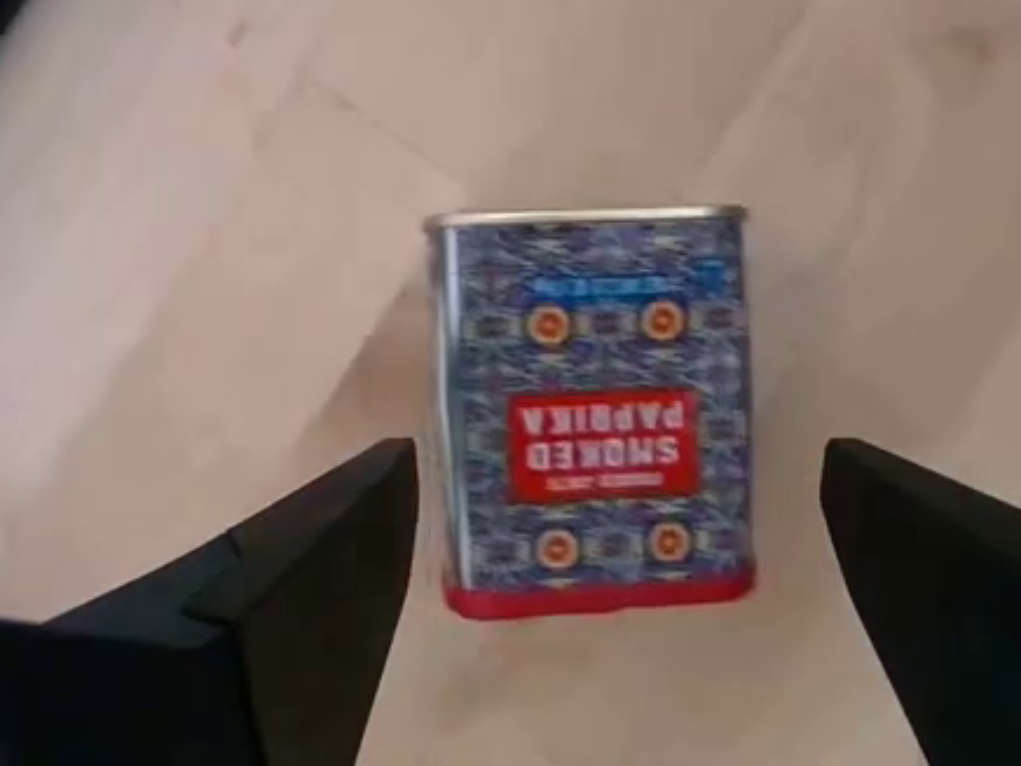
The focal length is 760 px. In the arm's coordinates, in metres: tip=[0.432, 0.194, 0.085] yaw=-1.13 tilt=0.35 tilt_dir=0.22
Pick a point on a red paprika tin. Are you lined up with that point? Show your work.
Red paprika tin: at (591, 413)
Spot straight below the gripper: (586, 449)
Offset right in the image ≈ 0.001 m
Offset up in the image ≈ 0.006 m
Image right, in the arm's axes = (cos(yaw), sin(yaw)) = (cos(-1.13), sin(-1.13)) = (0.427, -0.904)
Image up, in the arm's axes = (-sin(yaw), cos(yaw)) = (0.904, 0.427)
Move = offset right × image right + offset up × image up = 0.001 × (0.427, -0.904) + 0.006 × (0.904, 0.427) = (0.006, 0.002) m
New position = tip + move = (0.432, 0.194) + (0.006, 0.002) = (0.438, 0.196) m
Length of the move = √(0.006² + 0.002²) = 0.006 m
Lined up (within 0.02 m)? 0.006 < 0.02, so yes
